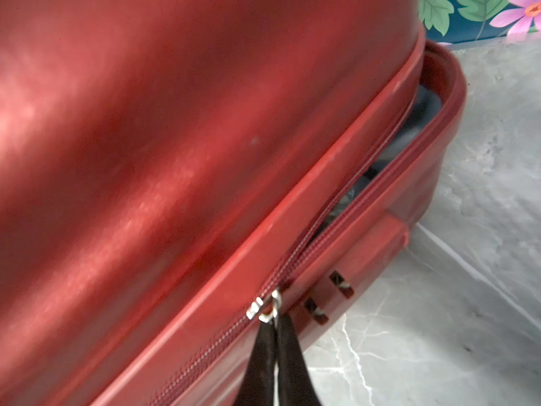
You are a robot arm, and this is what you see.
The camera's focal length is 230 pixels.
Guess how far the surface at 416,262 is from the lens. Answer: 0.18 metres
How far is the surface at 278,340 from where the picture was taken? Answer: 0.08 metres
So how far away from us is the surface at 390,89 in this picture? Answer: 0.07 metres
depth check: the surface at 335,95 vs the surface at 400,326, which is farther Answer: the surface at 400,326
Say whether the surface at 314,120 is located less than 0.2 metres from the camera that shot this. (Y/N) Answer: Y
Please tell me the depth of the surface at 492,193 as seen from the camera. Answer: 0.18 metres
